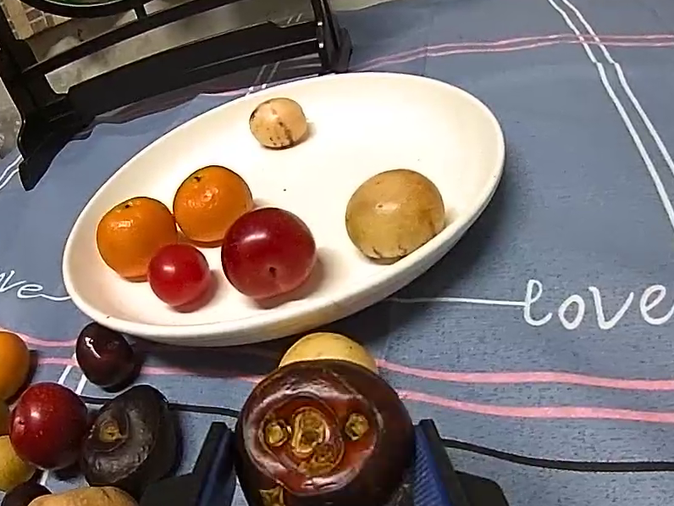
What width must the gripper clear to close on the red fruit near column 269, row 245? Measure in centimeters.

4.0

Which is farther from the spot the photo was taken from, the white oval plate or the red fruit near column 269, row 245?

white oval plate

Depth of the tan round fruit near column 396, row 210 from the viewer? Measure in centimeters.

21.9

